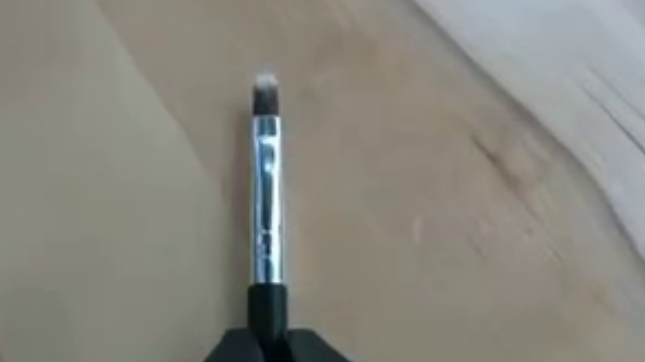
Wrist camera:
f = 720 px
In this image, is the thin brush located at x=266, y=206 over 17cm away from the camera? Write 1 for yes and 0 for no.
0
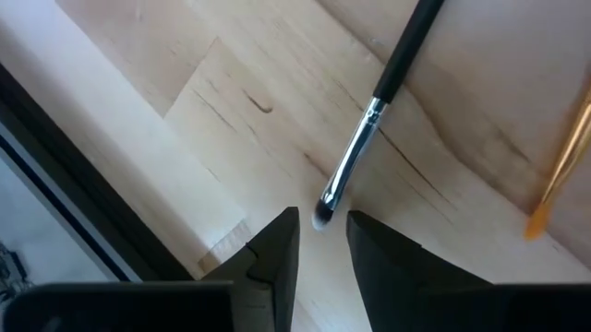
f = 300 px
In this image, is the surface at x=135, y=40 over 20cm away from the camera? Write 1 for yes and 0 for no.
0
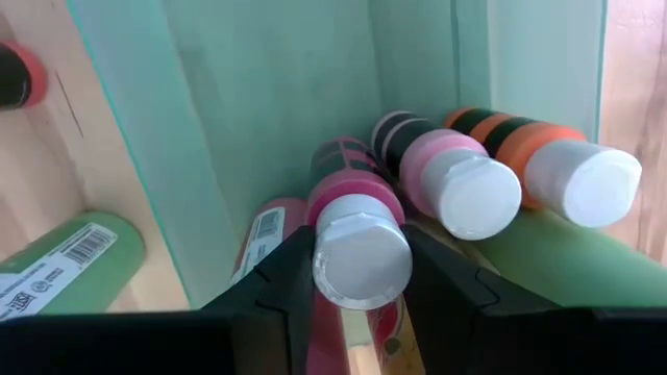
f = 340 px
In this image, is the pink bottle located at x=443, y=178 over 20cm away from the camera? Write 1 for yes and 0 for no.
0
